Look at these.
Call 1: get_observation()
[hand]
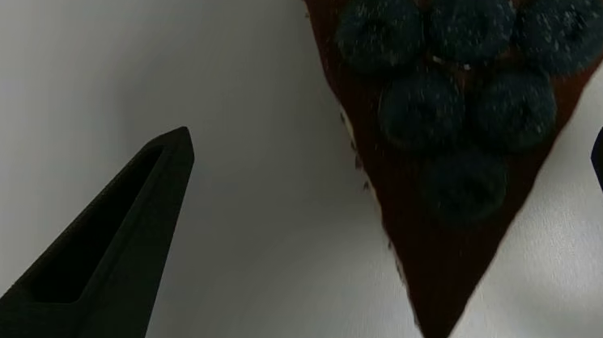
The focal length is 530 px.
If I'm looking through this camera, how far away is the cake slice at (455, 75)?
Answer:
about 10.1 cm
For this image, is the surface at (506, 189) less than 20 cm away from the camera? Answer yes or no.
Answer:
yes
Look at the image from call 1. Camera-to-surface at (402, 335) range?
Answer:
about 16.1 cm
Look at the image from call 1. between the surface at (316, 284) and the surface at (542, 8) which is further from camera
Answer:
the surface at (316, 284)
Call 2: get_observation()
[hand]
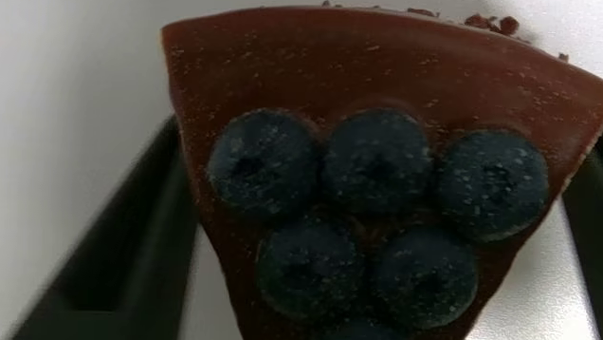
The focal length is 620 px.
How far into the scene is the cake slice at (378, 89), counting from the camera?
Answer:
about 8.6 cm
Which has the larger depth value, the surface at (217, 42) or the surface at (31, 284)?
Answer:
the surface at (31, 284)
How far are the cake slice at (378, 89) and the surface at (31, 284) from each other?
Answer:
about 10.9 cm
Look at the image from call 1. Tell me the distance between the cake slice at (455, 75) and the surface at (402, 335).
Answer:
about 9.3 cm
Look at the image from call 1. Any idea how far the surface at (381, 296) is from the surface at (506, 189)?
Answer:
about 7.0 cm
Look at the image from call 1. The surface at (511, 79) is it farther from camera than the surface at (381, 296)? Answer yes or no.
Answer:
no
